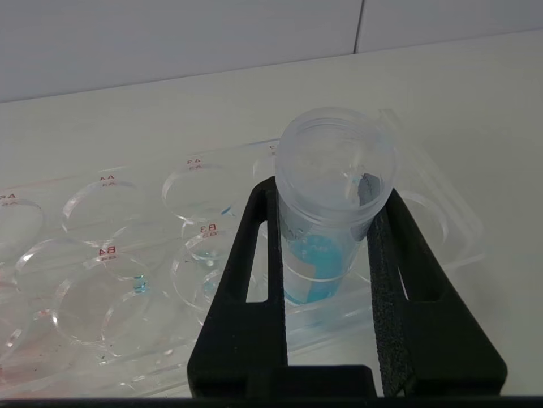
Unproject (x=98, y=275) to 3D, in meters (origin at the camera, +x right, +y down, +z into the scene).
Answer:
(-0.098, 0.041, 0.214)

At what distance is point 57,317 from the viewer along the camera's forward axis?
0.646 feet

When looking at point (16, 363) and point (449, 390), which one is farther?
point (16, 363)

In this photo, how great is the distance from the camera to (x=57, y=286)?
21.0 cm

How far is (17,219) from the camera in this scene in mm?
245

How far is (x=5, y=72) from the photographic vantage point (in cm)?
29.6

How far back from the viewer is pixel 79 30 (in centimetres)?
28.5

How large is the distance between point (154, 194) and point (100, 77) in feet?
0.438

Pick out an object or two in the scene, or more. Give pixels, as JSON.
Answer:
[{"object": "clear tube rack", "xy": [102, 238]}]

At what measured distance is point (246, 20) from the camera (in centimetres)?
31.0

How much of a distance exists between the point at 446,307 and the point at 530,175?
0.845 feet

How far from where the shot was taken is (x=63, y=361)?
0.183 metres

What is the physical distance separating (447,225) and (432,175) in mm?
47

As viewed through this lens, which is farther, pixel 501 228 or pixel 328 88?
pixel 328 88

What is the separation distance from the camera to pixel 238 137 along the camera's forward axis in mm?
294

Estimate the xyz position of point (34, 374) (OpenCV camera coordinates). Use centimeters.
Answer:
(-11.3, 8.1, 18.0)

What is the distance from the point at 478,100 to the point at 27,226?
0.378m

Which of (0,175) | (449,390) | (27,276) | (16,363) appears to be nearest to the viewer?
(449,390)
